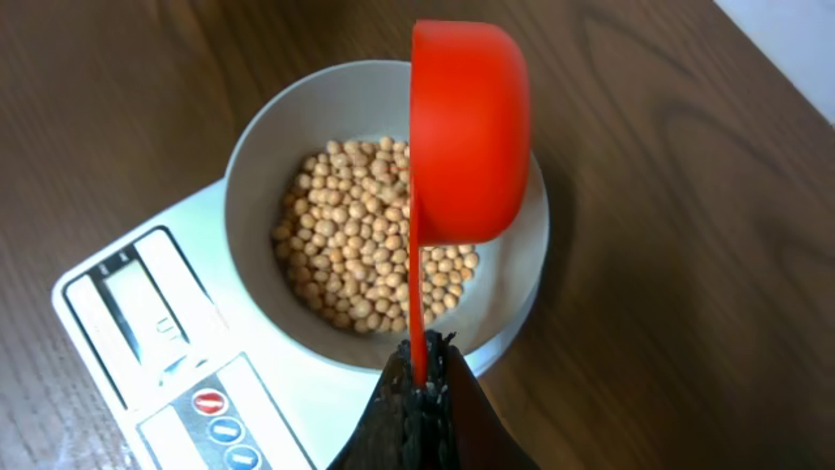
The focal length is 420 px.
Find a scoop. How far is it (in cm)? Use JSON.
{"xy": [471, 95], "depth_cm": 10.4}
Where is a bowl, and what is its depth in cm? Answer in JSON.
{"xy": [346, 103], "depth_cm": 18.1}
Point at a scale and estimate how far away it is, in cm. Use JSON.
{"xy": [227, 400], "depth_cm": 18.9}
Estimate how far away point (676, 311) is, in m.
0.252
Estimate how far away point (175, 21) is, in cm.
25.7
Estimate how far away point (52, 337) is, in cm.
20.4
